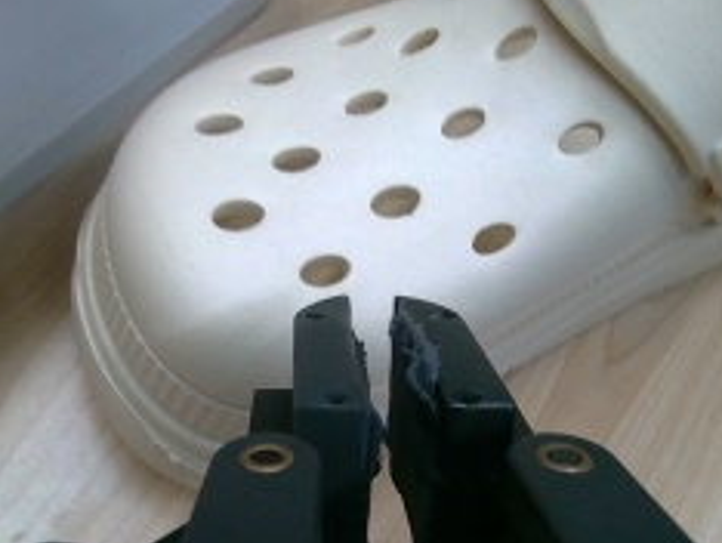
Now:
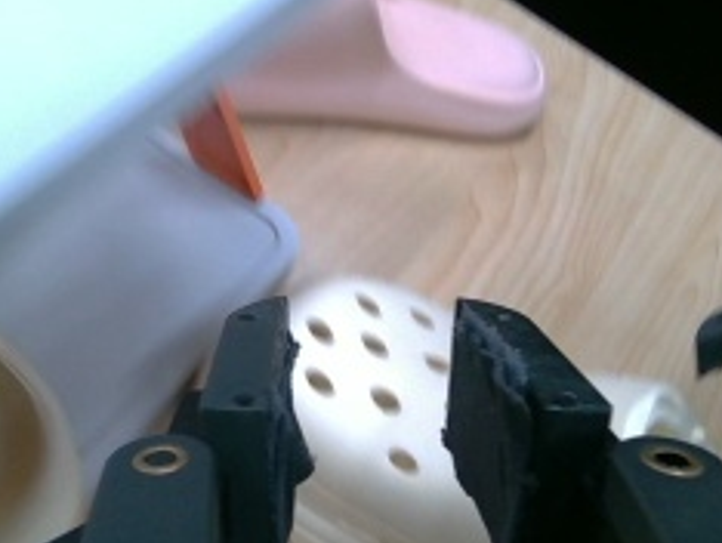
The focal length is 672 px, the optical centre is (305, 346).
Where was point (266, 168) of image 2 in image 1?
out of view
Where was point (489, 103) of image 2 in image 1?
out of view
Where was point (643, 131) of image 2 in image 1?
out of view
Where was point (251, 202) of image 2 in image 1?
out of view
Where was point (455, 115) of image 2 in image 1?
out of view
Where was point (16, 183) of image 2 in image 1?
out of view
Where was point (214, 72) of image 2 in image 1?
out of view
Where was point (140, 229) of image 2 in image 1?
out of view
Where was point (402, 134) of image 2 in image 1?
out of view
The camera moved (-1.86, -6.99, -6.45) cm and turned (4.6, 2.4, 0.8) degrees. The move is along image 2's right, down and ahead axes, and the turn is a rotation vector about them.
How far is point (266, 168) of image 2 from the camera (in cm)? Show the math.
Match in image 1: out of view, so can't triangulate
Depth by eye ~ 34.7 cm
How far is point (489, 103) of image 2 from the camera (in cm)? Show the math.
Match in image 1: out of view, so can't triangulate
Depth by eye ~ 37.9 cm
